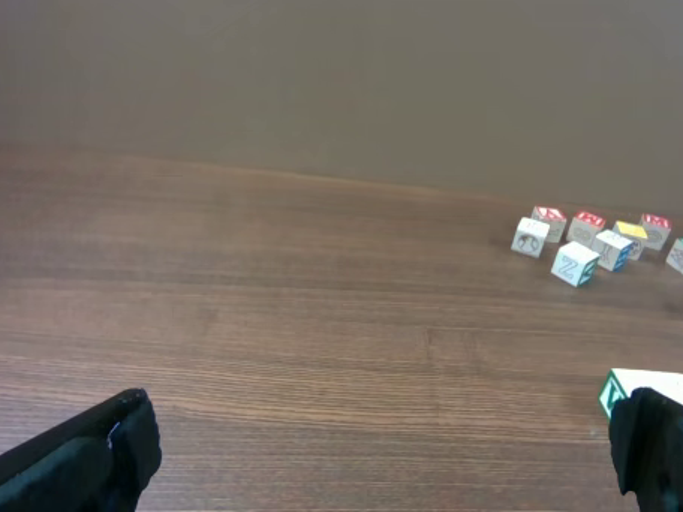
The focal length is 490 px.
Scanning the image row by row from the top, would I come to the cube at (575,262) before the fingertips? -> Yes.
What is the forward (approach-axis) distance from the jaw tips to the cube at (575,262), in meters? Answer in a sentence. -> Projected onto the approach axis, the distance from the fingertips to the cube at (575,262) comes to 0.342 meters.
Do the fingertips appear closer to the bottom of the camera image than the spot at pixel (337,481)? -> No.
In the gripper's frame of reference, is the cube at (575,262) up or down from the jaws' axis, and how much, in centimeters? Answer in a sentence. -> The gripper's vertical error to the cube at (575,262), expressed in its own frame, is 15.1 centimeters down.
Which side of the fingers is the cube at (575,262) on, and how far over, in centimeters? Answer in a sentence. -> Taken left-right from the claw, the cube at (575,262) is located 17.7 centimeters right.
